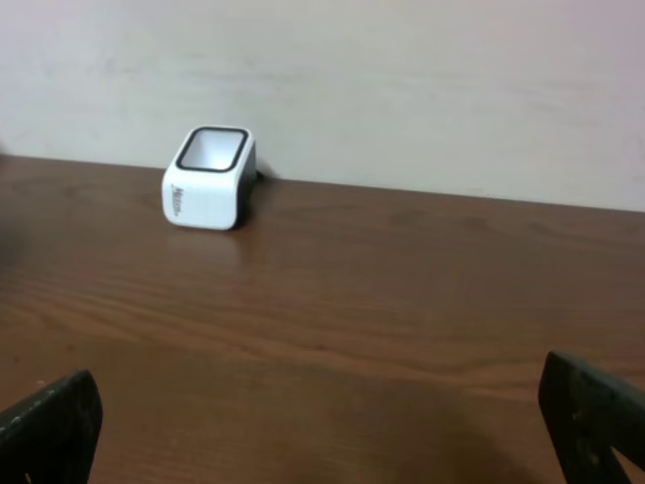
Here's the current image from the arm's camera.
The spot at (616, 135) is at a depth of 53.9cm.
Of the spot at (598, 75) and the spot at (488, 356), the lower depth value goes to the spot at (488, 356).
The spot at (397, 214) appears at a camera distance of 55.2cm.
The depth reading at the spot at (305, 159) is 60.8cm.
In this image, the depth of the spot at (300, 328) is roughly 36.3cm.
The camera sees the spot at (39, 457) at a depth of 7.2cm.
